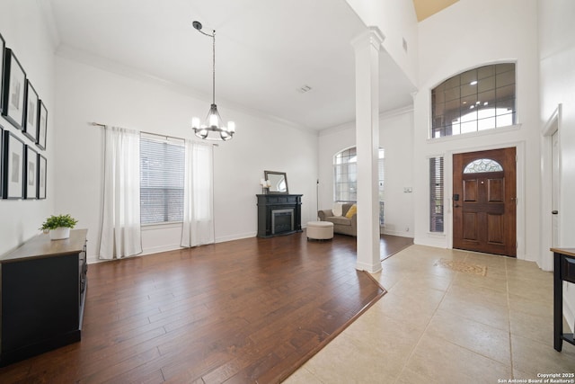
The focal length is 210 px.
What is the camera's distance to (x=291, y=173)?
272 inches

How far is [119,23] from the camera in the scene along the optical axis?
9.50ft

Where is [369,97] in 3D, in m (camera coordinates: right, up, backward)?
(1.16, 1.33, -3.02)

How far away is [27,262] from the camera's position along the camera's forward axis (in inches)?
58.8

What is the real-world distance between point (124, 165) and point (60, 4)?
7.06 feet

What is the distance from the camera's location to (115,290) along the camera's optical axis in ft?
8.36

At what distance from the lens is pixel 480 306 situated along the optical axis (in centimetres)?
215

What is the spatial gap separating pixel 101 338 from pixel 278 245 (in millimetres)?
3309

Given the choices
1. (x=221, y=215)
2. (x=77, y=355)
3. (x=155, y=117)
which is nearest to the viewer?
(x=77, y=355)

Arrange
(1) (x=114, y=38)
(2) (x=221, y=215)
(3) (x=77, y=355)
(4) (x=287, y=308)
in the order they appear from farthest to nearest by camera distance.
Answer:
(2) (x=221, y=215), (1) (x=114, y=38), (4) (x=287, y=308), (3) (x=77, y=355)

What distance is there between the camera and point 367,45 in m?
3.08

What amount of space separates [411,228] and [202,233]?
5.21m

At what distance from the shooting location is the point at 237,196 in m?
5.48

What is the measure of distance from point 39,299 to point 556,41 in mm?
5572

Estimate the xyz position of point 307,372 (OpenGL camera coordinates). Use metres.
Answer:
(0.13, -1.15, -1.35)

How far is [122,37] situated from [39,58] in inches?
42.9

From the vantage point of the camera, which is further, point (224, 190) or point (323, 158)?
point (323, 158)

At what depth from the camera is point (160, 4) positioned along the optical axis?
262 cm

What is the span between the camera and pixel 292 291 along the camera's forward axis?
2498 mm

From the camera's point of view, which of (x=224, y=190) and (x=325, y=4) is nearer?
(x=325, y=4)

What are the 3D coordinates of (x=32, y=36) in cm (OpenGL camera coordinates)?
(-266, 163, -223)

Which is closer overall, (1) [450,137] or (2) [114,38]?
(2) [114,38]

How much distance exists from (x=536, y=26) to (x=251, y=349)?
6.07 metres
